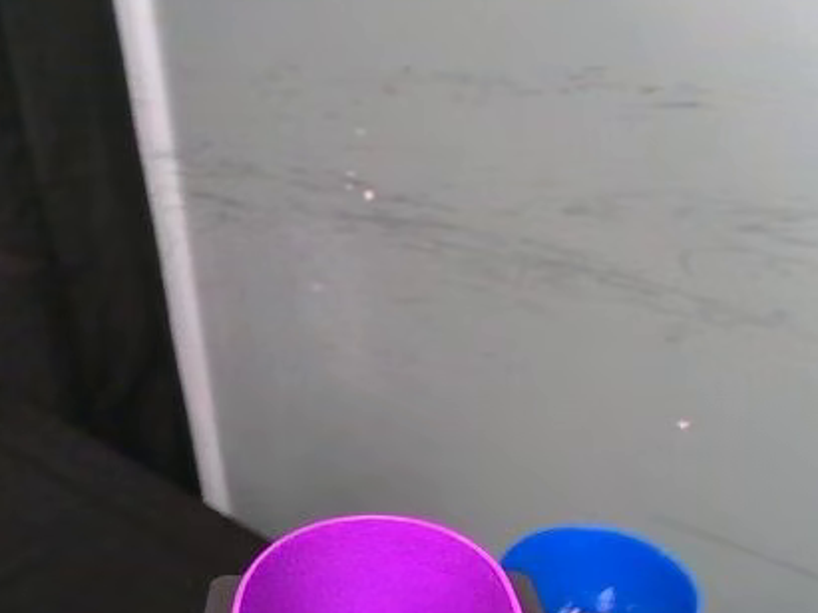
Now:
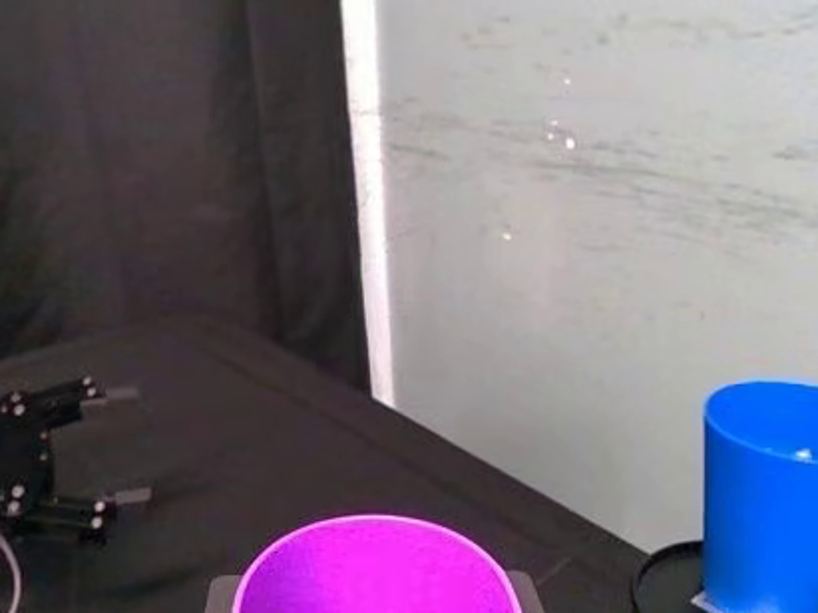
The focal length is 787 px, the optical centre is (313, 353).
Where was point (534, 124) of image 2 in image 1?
[331, 174]
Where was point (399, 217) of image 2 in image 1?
[205, 267]
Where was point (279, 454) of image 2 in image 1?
[72, 574]
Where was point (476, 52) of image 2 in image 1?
[267, 99]
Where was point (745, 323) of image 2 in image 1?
[550, 375]
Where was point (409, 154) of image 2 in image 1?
[209, 201]
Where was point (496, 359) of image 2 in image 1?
[316, 411]
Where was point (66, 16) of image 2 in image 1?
out of view
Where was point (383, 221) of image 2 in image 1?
[189, 271]
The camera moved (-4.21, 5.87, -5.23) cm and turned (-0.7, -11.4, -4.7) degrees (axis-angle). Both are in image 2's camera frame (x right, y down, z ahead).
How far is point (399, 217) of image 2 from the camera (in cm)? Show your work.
Same point in image 1: (205, 267)
Lens distortion: small
With the camera's turn undone = (205, 267) rotated by (0.7, 11.4, 4.7) degrees = (370, 256)
Shift in y = 256 - 217 = 39 px
Pixels from centre = 256 - 353 = -97 px
Depth = (focal length * move down - pixels from centre * move ahead) / shift = (787 * 5.87 - (-97) * (-5.23)) / 39 = (4619.69 - 507.31) / 39 = 4112.38 / 39 = 105.4 cm
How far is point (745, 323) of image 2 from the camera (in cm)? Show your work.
Same point in image 1: (550, 375)
Lens distortion: small
With the camera's turn undone = (550, 375) rotated by (0.7, 11.4, 4.7) degrees = (731, 395)
Shift in y = 395 - 323 = 72 px
Pixels from centre = 395 - 353 = 42 px
Depth = (focal length * move down - pixels from centre * move ahead) / shift = (787 * 5.87 - 42 * (-5.23)) / 72 = (4619.69 - (-219.66)) / 72 = 4839.35 / 72 = 67.2 cm
